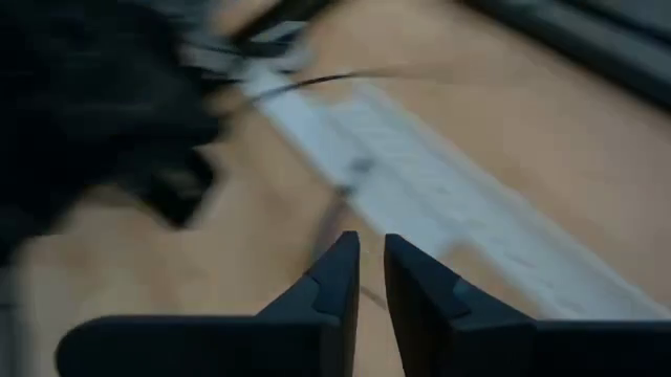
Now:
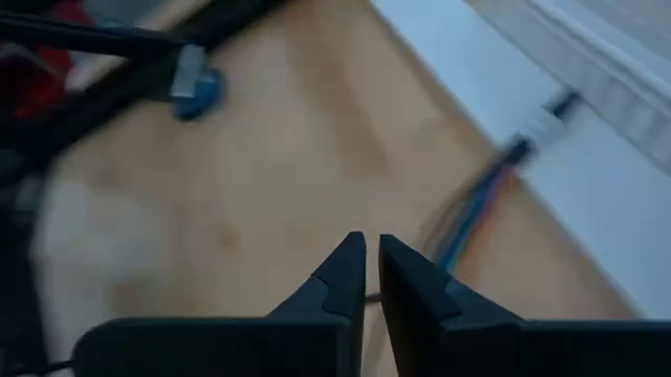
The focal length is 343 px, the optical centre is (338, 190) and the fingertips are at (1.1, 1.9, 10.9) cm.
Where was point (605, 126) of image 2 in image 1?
[390, 175]
